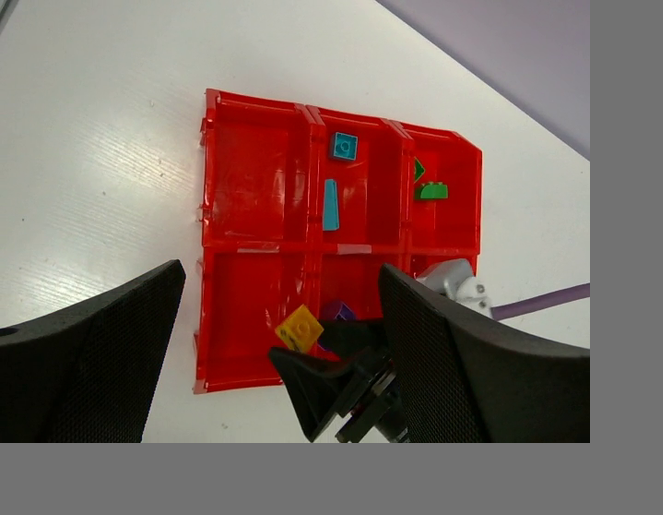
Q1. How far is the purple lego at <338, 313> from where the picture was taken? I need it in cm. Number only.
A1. 45.7

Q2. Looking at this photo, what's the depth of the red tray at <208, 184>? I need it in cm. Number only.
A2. 36.1

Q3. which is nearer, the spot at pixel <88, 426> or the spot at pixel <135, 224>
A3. spot at pixel <88, 426>

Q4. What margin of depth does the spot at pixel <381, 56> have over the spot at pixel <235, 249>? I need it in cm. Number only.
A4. 14.5

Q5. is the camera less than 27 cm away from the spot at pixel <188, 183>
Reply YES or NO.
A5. NO

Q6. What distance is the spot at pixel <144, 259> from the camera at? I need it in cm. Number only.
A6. 42.0

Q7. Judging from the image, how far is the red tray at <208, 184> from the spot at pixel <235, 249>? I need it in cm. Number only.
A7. 7.0

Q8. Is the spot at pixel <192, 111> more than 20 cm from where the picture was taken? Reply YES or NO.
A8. YES

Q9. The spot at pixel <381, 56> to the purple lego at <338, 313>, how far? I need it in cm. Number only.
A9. 36.5

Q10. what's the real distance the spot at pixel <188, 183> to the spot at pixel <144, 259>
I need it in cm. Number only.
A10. 10.4

